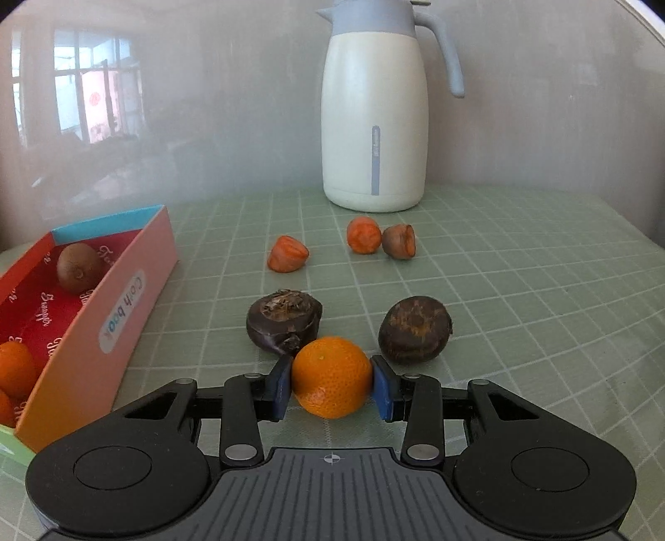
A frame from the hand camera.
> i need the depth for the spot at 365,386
12.5cm
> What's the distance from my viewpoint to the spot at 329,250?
28.0cm
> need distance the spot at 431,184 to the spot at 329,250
24.8cm
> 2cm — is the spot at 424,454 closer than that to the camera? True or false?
False
